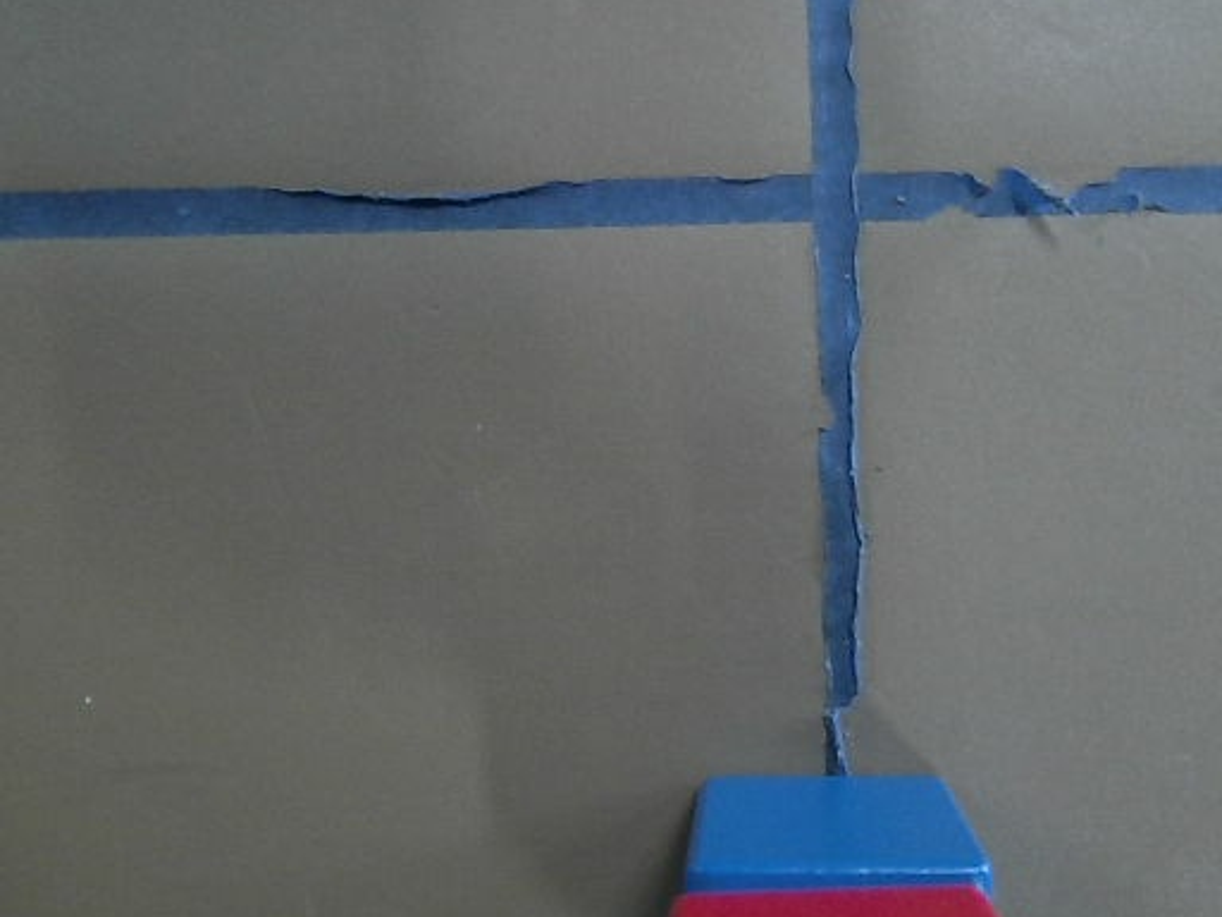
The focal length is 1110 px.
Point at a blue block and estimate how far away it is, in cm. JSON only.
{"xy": [867, 851], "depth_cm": 18.9}
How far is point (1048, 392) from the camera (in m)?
0.230
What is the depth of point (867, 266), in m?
0.230
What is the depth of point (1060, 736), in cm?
22.8
